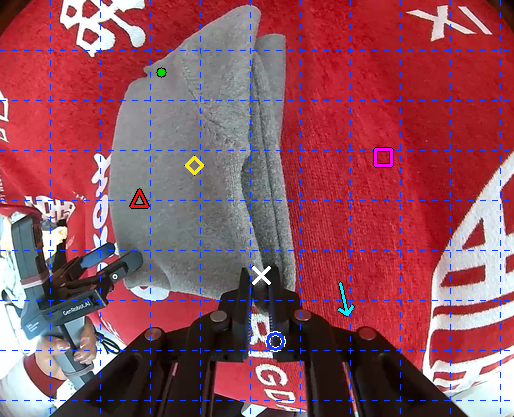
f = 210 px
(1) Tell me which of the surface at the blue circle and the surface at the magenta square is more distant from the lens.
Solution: The surface at the magenta square.
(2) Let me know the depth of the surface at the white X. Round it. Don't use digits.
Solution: Eleven centimetres.
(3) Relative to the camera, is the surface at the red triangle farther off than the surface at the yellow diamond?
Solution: Yes.
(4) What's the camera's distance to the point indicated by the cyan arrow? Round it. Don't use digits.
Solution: Twelve centimetres.
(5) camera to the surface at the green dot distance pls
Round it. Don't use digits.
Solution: Twenty centimetres.
